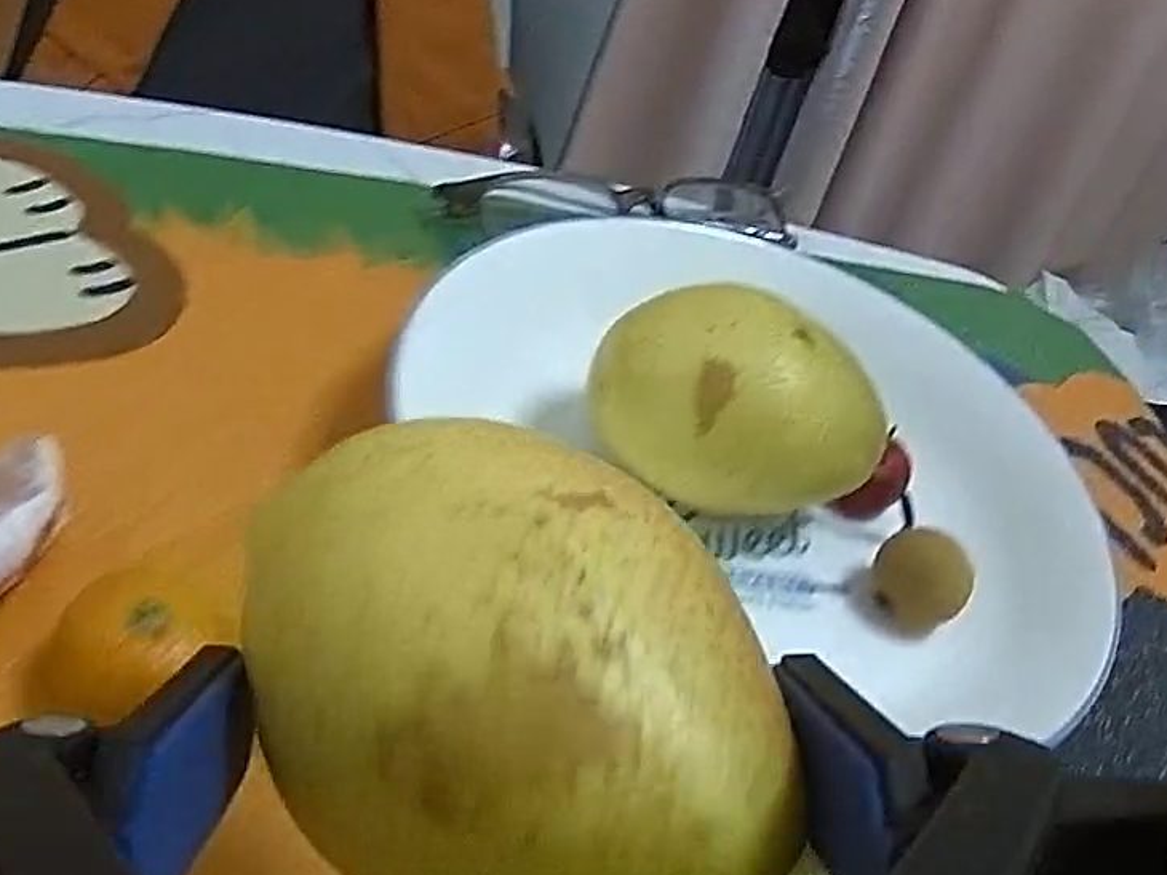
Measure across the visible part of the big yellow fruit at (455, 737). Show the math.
Physical size ≈ 5.5 cm
Edges: (294, 820), (733, 595)
Size in the image = √((733 − 294)² + (820 − 595)²) = 493 px
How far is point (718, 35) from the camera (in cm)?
156.6
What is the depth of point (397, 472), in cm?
13.4
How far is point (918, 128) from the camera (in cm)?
166.0
